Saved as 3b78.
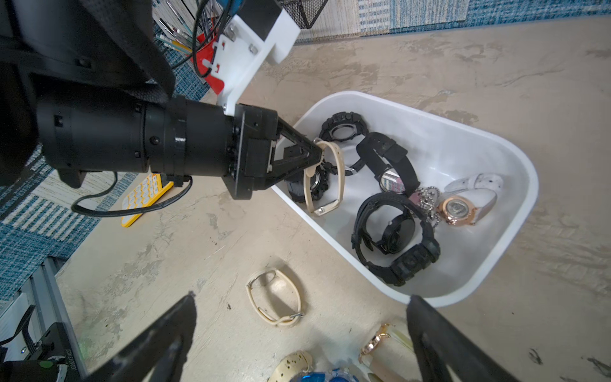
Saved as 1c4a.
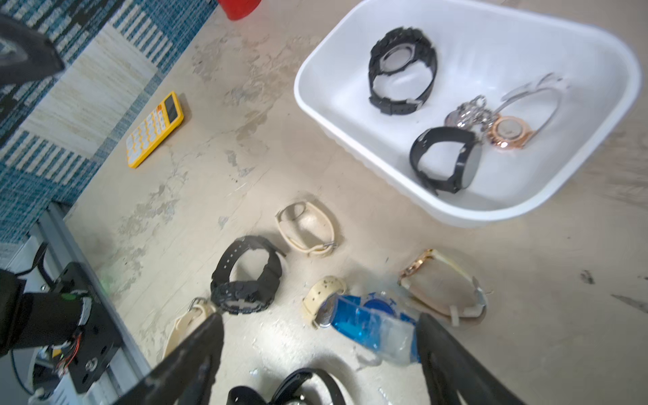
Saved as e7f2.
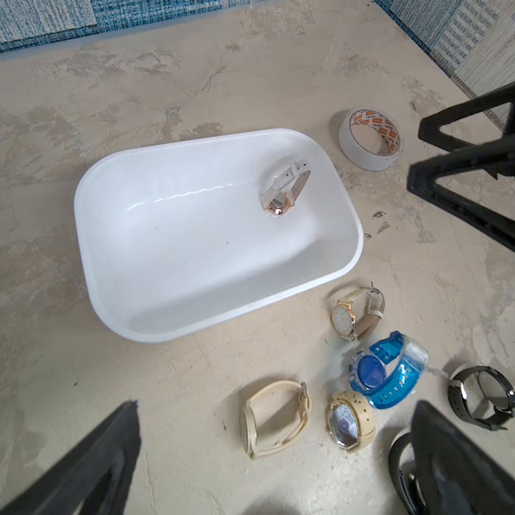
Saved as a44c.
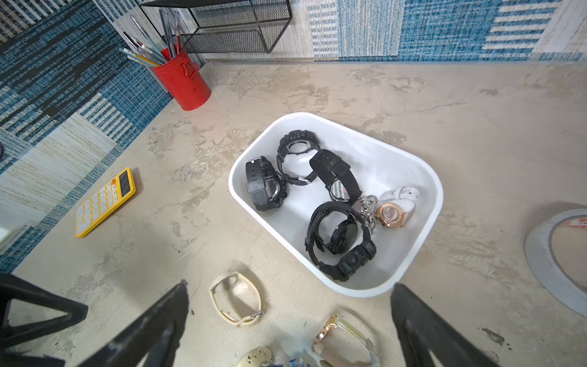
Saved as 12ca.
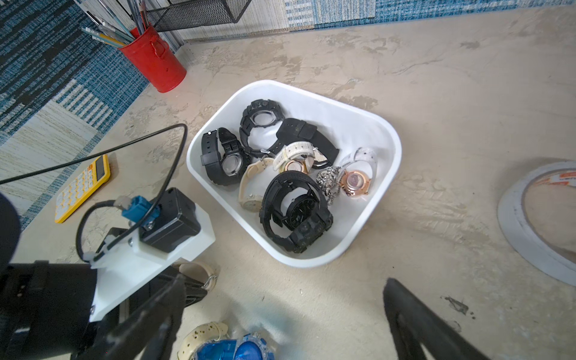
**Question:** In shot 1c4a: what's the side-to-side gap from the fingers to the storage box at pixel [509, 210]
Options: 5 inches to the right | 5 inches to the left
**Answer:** 5 inches to the right

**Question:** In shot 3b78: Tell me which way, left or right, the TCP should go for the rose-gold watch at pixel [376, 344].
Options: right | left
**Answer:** right

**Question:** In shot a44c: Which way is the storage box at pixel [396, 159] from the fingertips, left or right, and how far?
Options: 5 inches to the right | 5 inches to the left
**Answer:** 5 inches to the right

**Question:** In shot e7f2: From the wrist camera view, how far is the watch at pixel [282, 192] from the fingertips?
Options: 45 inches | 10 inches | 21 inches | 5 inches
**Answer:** 10 inches

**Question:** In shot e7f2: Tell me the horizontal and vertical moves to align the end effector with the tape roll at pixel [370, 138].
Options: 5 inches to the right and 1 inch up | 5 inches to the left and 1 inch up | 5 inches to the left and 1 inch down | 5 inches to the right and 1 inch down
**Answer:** 5 inches to the right and 1 inch up

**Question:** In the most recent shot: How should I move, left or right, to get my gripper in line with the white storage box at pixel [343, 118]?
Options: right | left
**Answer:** right

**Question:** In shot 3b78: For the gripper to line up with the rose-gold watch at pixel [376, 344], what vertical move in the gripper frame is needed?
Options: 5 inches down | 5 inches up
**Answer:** 5 inches down

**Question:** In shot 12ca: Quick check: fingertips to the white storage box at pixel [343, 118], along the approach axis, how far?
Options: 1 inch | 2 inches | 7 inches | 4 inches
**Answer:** 7 inches

